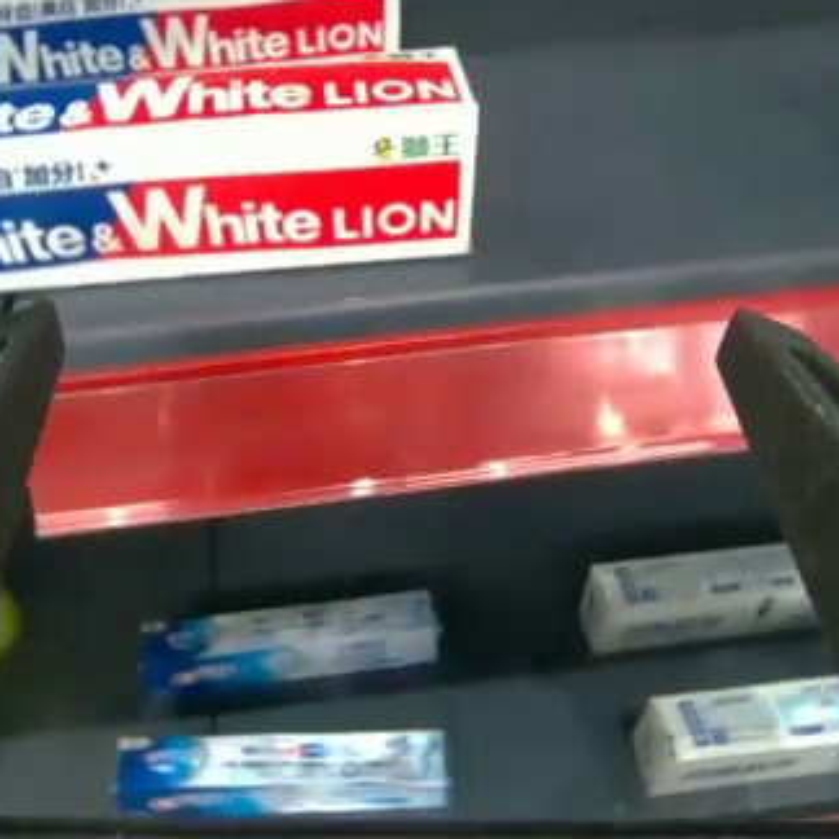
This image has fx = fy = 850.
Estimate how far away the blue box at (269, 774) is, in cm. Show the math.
Actual size ≈ 19.9 cm
Endpoints: (117, 778), (443, 771)
Size in the image = √((443 − 117)² + (778 − 771)²) = 326 px
Depth = focal length × actual size ÷ size in the image = 850 × 19.9 ÷ 326 = 51.9 cm
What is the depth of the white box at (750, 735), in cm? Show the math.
Actual size ≈ 5.7 cm
Endpoints: (745, 686), (756, 781)
Size in the image = √((756 − 745)² + (781 − 686)²) = 96 px
Depth = focal length × actual size ÷ size in the image = 850 × 5.7 ÷ 96 = 50.5 cm
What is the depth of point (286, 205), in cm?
21.2
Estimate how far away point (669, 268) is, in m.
0.221
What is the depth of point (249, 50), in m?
0.303
